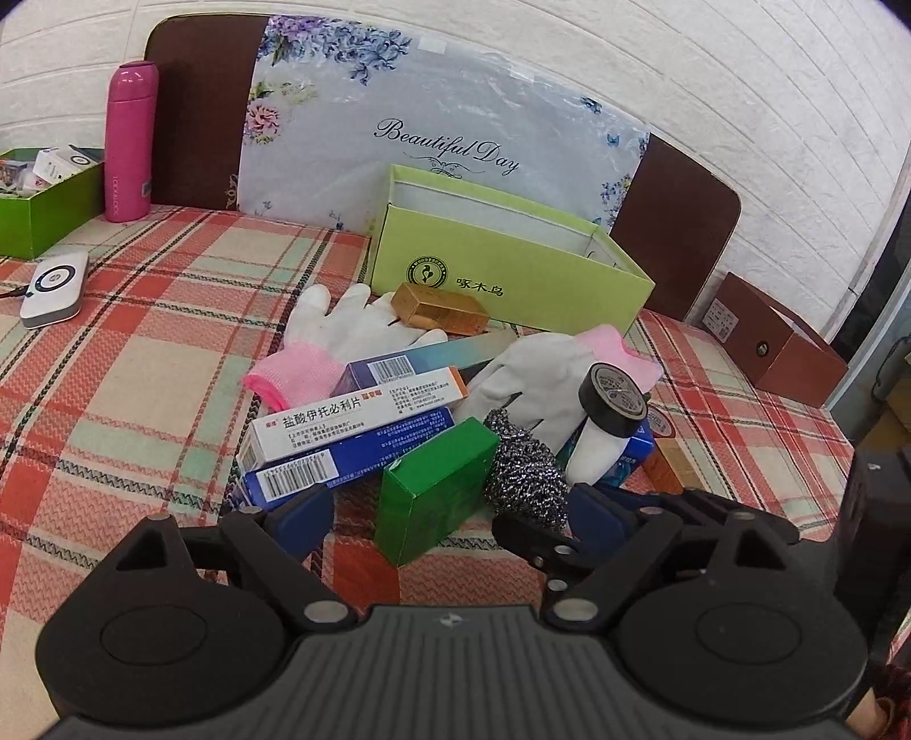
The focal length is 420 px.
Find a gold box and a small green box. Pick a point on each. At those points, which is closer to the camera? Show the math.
Gold box: at (441, 307), depth ≈ 33.3 cm
Small green box: at (433, 489), depth ≈ 17.5 cm
Compare the depths: 17.5 < 33.3
Answer: small green box
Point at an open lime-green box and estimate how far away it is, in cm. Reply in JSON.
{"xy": [512, 267], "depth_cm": 37.0}
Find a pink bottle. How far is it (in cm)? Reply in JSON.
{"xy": [130, 142], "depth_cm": 31.5}
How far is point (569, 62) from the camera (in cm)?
38.8
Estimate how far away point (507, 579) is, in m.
0.210
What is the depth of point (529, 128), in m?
0.425
